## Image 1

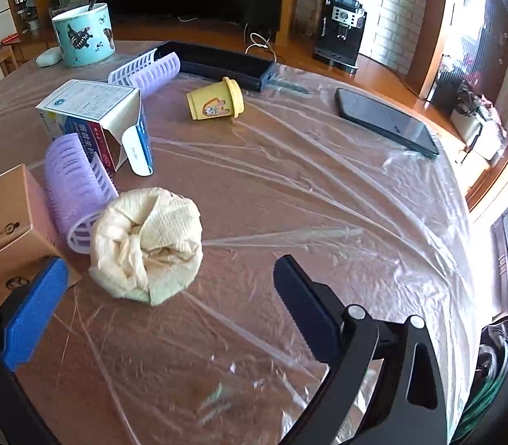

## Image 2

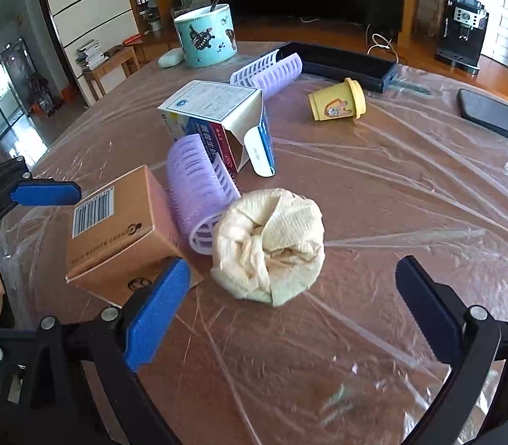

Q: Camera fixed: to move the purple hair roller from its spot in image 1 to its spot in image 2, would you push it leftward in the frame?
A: No.
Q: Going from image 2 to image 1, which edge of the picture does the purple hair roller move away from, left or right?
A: Right.
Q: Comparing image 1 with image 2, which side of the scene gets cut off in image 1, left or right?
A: Left.
